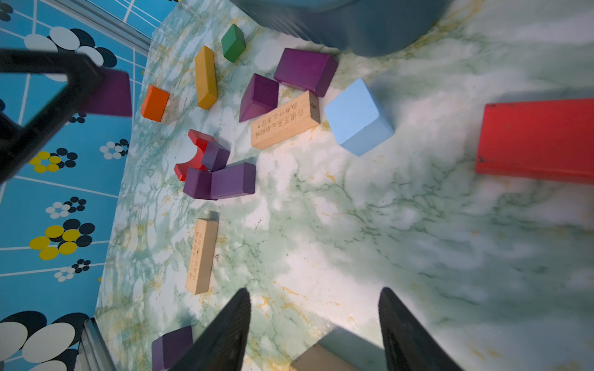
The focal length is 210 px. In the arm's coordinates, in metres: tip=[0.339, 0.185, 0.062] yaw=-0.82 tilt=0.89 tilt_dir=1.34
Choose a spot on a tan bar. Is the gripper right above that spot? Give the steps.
Tan bar: pixel (295, 116)
Where the gripper would land: (355, 280)
Error right in the image: about -0.039 m
Error up in the image: about 0.117 m
Image right, in the arm's axes = (cos(yaw), sin(yaw)) = (cos(-0.82), sin(-0.82)) = (0.682, -0.731)
Image up, in the arm's axes = (-sin(yaw), cos(yaw)) = (0.731, 0.682)
Move = error right * image right + error up * image up = -0.039 * (0.682, -0.731) + 0.117 * (0.731, 0.682) = (0.059, 0.108) m
Target = tip + move = (0.339, 0.185) + (0.059, 0.108) = (0.398, 0.293) m
Length of the move = sqrt(0.059^2 + 0.108^2) = 0.123 m
Lined up (within 0.02 m)? 0.123 >= 0.02, so no
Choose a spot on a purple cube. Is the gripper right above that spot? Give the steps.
Purple cube: pixel (306, 70)
Where the gripper would land: (355, 280)
Error right in the image: about -0.028 m
Error up in the image: about 0.153 m
Image right, in the arm's axes = (cos(yaw), sin(yaw)) = (cos(-0.82), sin(-0.82)) = (0.682, -0.731)
Image up, in the arm's axes = (-sin(yaw), cos(yaw)) = (0.731, 0.682)
Move = error right * image right + error up * image up = -0.028 * (0.682, -0.731) + 0.153 * (0.731, 0.682) = (0.093, 0.125) m
Target = tip + move = (0.339, 0.185) + (0.093, 0.125) = (0.432, 0.310) m
Length of the move = sqrt(0.093^2 + 0.125^2) = 0.156 m
Lined up (within 0.02 m)? 0.156 >= 0.02, so no
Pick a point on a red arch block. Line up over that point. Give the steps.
Red arch block: pixel (199, 138)
Where the gripper would land: (355, 280)
Error right in the image: about -0.179 m
Error up in the image: about 0.130 m
Image right, in the arm's axes = (cos(yaw), sin(yaw)) = (cos(-0.82), sin(-0.82)) = (0.682, -0.731)
Image up, in the arm's axes = (-sin(yaw), cos(yaw)) = (0.731, 0.682)
Move = error right * image right + error up * image up = -0.179 * (0.682, -0.731) + 0.130 * (0.731, 0.682) = (-0.027, 0.220) m
Target = tip + move = (0.339, 0.185) + (-0.027, 0.220) = (0.312, 0.405) m
Length of the move = sqrt((-0.027)^2 + 0.220^2) = 0.222 m
Lined up before the move (within 0.02 m)? 0.222 >= 0.02, so no
